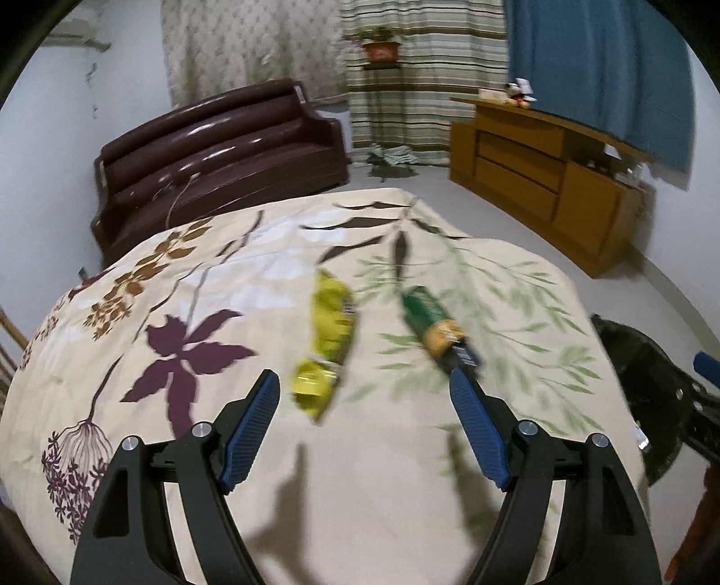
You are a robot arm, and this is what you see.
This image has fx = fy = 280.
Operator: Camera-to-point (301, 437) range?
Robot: ~14.0 centimeters
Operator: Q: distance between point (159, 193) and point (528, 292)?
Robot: ~220.5 centimeters
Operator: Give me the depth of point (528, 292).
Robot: ~19.9 centimeters
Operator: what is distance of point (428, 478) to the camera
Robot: ~11.8 centimeters
